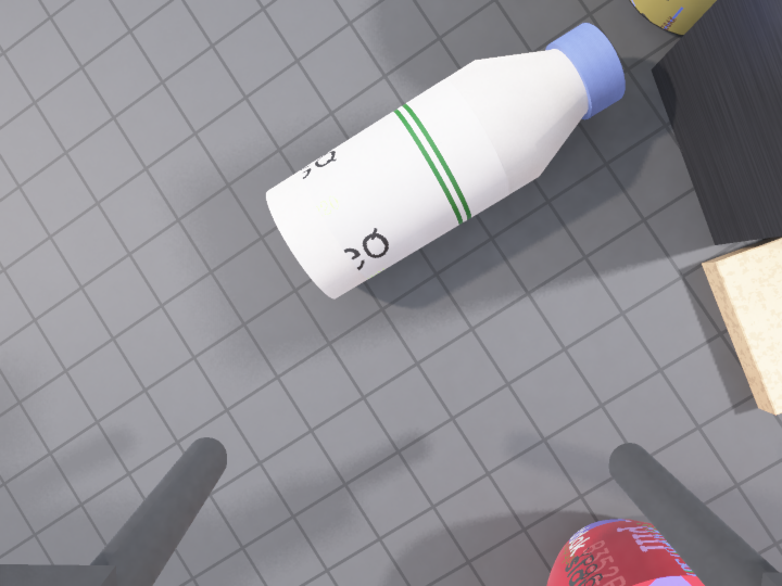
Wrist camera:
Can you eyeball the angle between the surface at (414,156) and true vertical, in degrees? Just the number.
87
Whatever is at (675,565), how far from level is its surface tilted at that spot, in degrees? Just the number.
89
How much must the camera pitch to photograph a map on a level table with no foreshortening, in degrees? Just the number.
6
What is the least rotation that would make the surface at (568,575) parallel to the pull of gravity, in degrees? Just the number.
7
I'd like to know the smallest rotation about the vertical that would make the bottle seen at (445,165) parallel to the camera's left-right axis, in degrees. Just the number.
31
